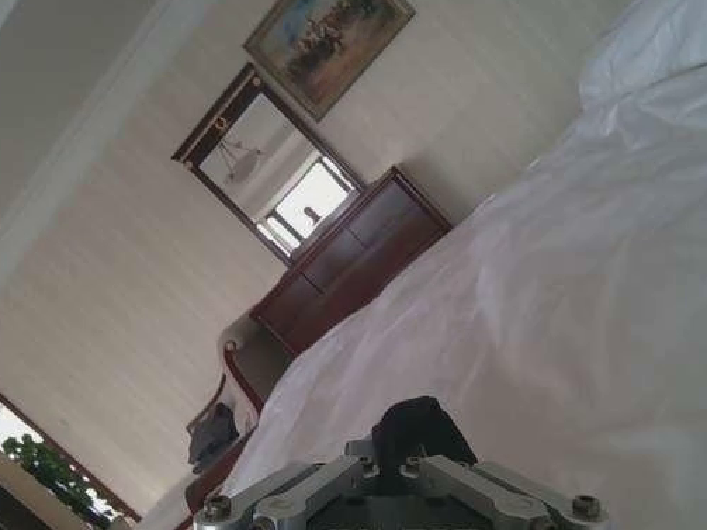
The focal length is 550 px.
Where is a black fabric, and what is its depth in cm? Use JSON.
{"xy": [215, 432], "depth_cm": 331.4}
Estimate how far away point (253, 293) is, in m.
3.616
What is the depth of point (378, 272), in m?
2.976
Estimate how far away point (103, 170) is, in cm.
350.9
